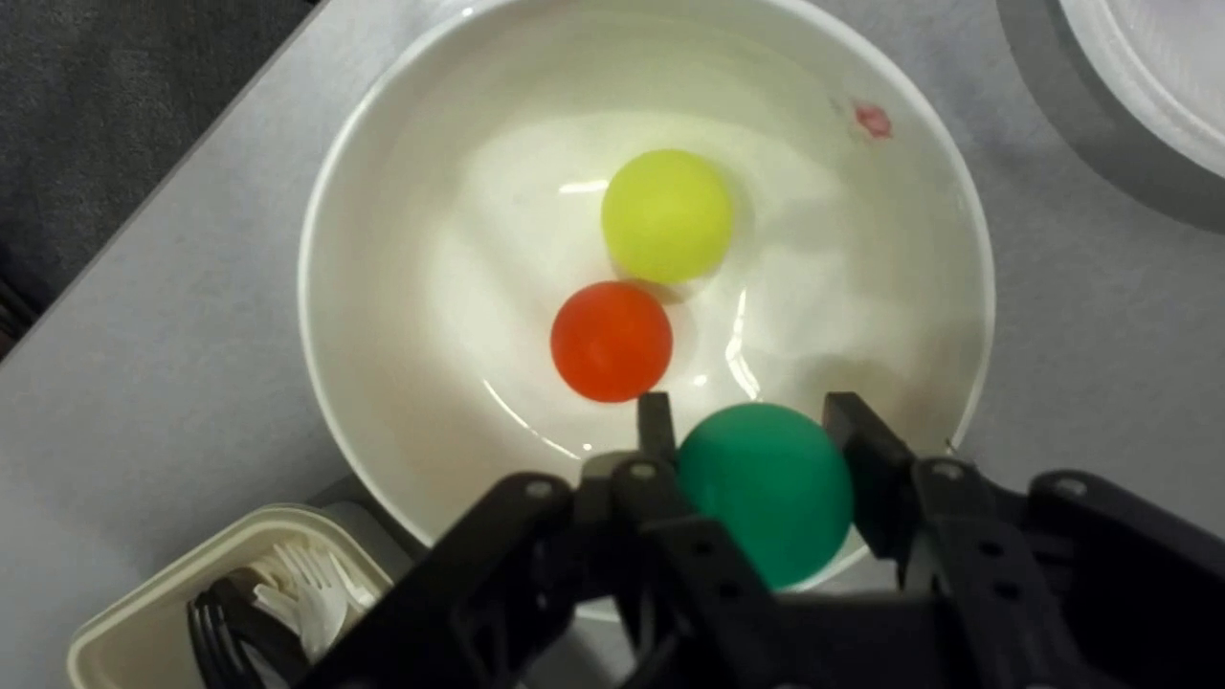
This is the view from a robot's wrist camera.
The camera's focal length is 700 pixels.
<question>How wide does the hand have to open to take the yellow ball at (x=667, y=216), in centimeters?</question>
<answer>4.1</answer>
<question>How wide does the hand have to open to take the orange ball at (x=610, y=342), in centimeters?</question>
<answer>4.0</answer>
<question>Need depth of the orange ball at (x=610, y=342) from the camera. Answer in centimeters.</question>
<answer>22.4</answer>
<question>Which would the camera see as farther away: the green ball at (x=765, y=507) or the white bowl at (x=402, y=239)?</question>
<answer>white bowl</answer>
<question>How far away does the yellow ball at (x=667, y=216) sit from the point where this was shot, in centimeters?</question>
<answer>20.7</answer>
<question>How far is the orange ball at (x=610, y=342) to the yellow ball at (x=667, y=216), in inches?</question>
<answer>1.7</answer>
